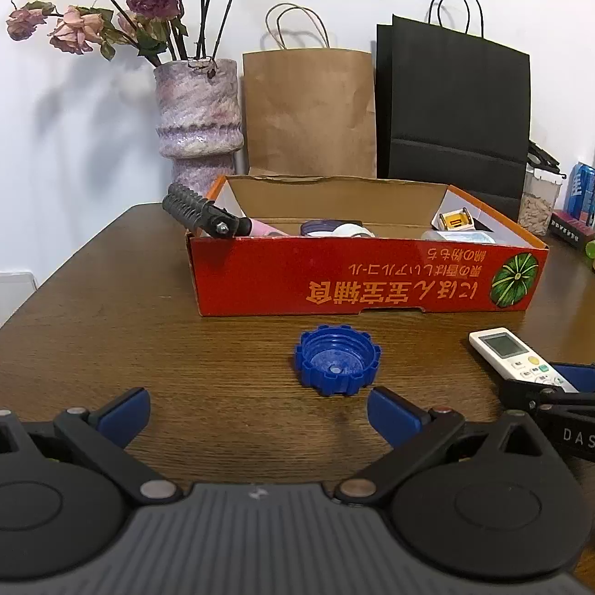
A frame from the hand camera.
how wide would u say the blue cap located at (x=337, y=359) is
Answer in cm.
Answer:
5.3 cm.
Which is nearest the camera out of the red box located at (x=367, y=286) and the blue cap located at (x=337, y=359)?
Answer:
The blue cap.
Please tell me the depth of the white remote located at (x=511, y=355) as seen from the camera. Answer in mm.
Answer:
196 mm.
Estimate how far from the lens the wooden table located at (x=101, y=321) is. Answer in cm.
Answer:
27.3 cm.
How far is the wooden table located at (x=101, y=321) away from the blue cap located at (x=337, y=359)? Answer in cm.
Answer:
19.7 cm.
